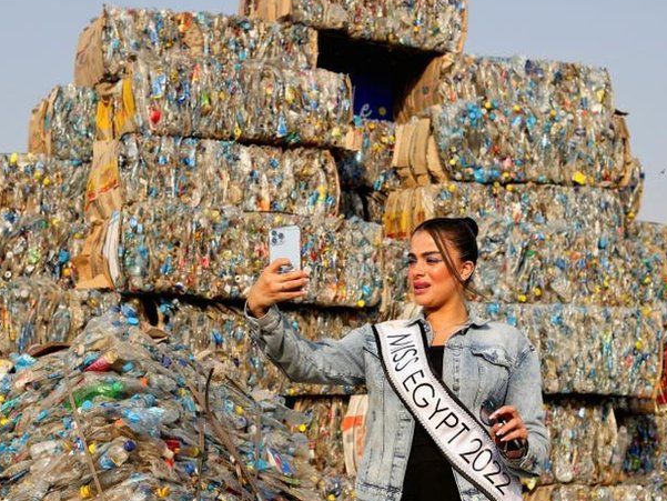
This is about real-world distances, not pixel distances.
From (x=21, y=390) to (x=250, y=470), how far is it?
1.21m

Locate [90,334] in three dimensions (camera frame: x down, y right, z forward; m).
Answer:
(0.42, -1.22, 6.85)

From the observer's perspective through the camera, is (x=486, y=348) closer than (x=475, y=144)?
Yes

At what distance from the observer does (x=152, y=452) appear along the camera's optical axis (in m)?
6.01

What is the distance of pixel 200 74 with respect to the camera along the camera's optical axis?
9.46 metres

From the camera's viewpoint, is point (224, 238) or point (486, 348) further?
point (224, 238)

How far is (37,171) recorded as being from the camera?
413 inches

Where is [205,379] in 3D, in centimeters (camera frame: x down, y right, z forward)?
(67, -67, 714)

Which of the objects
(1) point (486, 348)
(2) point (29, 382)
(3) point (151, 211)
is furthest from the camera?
(3) point (151, 211)

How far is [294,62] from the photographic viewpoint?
1017 cm

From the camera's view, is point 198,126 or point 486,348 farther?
point 198,126

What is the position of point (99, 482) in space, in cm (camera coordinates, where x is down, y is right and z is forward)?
(98, -99, 574)

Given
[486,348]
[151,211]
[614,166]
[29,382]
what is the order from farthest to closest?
1. [614,166]
2. [151,211]
3. [29,382]
4. [486,348]

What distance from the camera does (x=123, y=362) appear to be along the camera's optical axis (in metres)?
6.58

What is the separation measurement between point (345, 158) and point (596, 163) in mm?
1940

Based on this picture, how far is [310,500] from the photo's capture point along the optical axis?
671 cm

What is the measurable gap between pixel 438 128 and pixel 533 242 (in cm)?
111

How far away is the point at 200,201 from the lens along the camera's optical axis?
30.9 feet

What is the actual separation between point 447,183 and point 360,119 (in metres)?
1.22

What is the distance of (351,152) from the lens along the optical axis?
10.4 m

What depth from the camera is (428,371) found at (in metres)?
4.95

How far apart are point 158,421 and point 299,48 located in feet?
15.5

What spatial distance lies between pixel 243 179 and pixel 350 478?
7.16 feet
